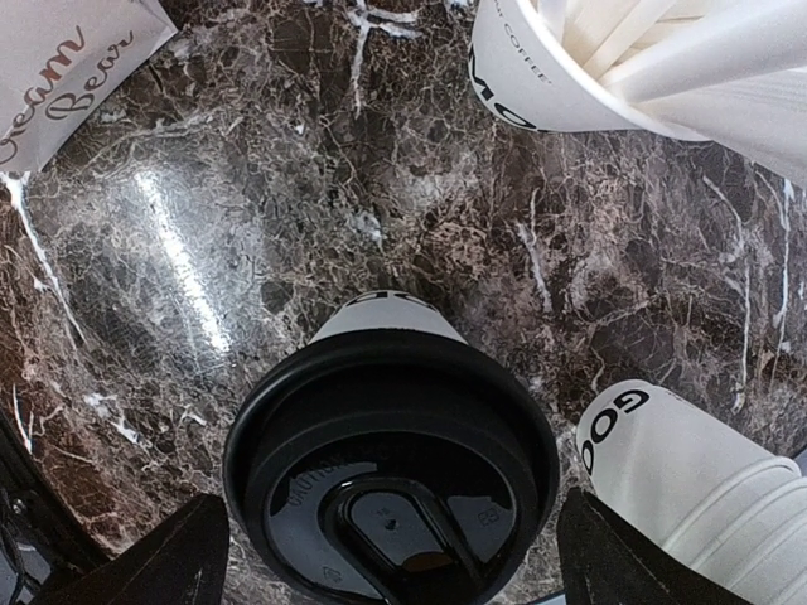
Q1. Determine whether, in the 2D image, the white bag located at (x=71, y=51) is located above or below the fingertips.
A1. The white bag located at (x=71, y=51) appears above the fingertips in the 2D image.

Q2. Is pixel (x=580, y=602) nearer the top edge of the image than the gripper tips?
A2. No.

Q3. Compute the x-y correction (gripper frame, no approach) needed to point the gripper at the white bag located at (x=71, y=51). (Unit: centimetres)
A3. The gripper should go 12.6 centimetres to the left and 12.6 centimetres up.

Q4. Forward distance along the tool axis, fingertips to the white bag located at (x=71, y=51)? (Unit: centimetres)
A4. Around 8.5 centimetres to go.

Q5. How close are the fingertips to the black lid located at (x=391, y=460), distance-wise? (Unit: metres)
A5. The gap is 0.020 metres.

